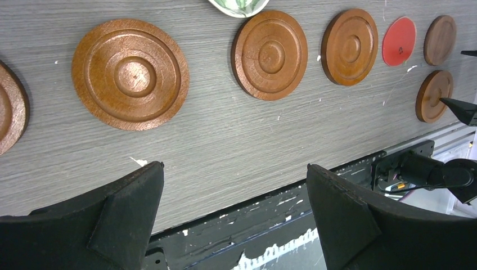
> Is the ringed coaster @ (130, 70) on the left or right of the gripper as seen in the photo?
Left.
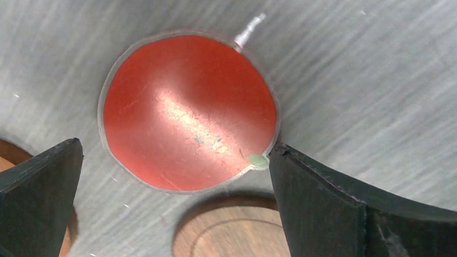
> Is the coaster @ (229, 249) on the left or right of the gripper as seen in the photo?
Right.
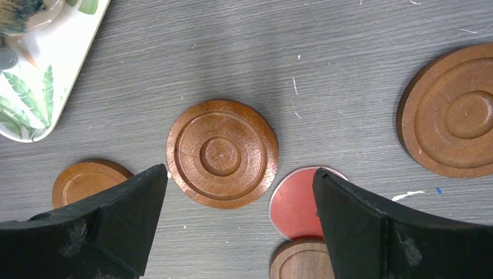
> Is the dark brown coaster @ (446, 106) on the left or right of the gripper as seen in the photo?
Right.
